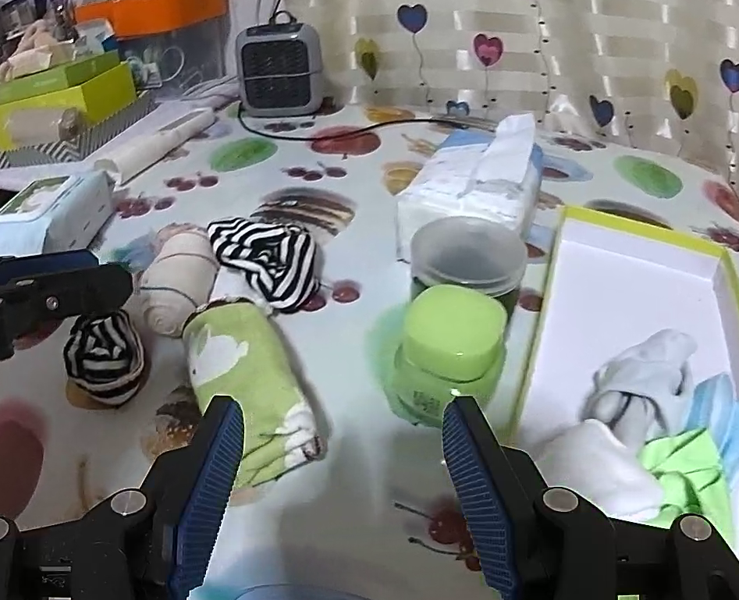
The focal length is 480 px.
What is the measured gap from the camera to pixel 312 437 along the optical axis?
8.72 inches

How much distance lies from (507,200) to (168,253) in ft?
0.753

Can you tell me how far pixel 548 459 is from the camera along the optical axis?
0.587 ft

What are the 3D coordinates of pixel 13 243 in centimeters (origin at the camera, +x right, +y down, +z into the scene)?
(-29.7, -4.6, 32.0)

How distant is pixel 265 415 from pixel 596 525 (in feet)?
0.578

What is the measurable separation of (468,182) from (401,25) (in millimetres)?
473

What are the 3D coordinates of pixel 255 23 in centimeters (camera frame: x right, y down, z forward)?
(-21.0, -52.6, 78.8)

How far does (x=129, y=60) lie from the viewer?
28.87 inches

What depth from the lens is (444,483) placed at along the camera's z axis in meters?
0.227

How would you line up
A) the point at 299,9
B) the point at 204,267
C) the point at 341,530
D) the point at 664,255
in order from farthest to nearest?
the point at 299,9, the point at 664,255, the point at 204,267, the point at 341,530

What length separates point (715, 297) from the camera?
12.49 inches

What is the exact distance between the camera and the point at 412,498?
22.1 cm

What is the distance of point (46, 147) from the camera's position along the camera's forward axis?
0.577 meters

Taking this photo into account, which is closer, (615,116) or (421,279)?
(421,279)

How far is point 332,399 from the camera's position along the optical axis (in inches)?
10.61

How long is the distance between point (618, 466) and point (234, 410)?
0.149 meters

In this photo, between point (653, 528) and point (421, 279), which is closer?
point (653, 528)

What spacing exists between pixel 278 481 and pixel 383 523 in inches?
2.26

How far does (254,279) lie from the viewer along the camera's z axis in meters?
0.307

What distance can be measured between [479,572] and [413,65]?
0.690 meters

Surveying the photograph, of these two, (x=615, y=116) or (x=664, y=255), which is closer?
(x=664, y=255)

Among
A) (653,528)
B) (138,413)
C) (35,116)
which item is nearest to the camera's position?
(653,528)

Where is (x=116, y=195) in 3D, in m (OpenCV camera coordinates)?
(-0.285, -0.118, 0.482)
